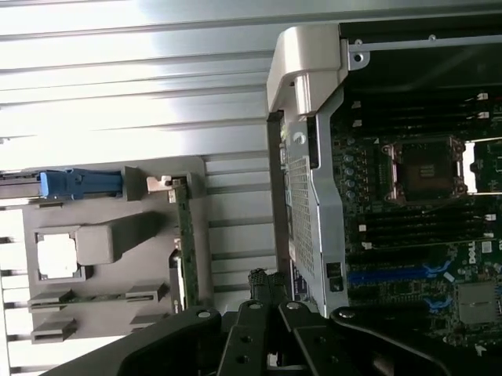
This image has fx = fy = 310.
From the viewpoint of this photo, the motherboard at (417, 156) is 354 mm away.
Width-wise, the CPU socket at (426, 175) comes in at 84 mm.
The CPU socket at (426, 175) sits 355 mm from the camera.
